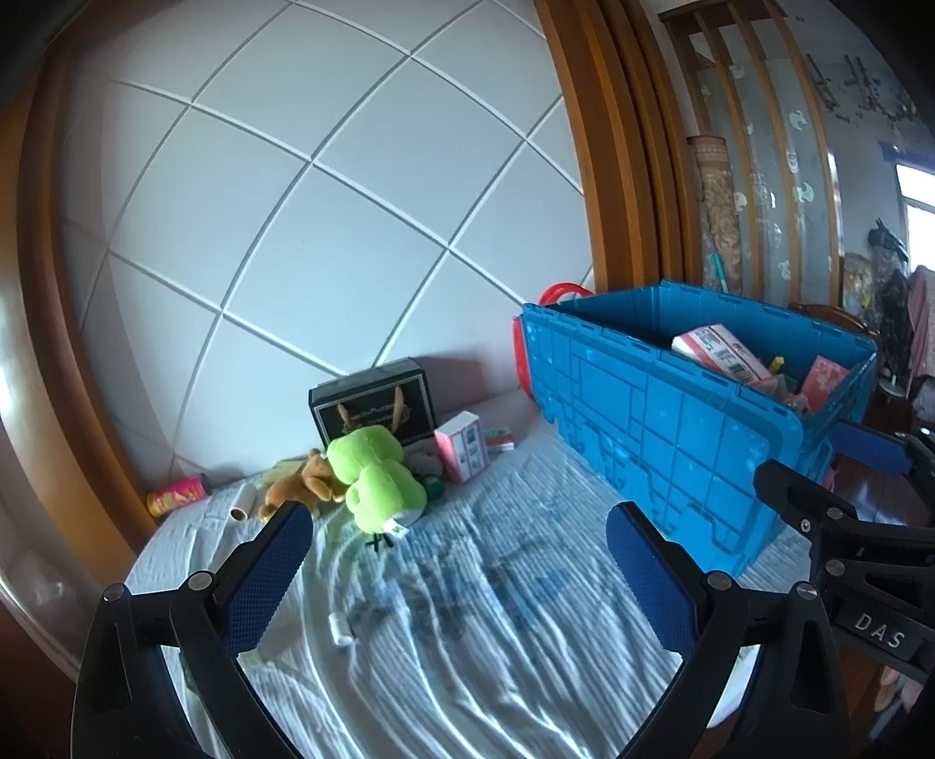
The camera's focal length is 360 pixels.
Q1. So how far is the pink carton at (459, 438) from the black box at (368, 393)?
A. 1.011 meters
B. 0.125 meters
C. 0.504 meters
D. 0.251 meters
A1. D

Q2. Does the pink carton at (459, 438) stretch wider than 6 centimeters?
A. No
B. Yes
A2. B

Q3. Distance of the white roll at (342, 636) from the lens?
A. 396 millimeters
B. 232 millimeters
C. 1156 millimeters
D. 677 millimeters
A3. A

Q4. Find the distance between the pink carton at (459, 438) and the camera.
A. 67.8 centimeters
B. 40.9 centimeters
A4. A

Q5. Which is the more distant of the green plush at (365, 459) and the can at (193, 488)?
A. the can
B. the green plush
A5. A

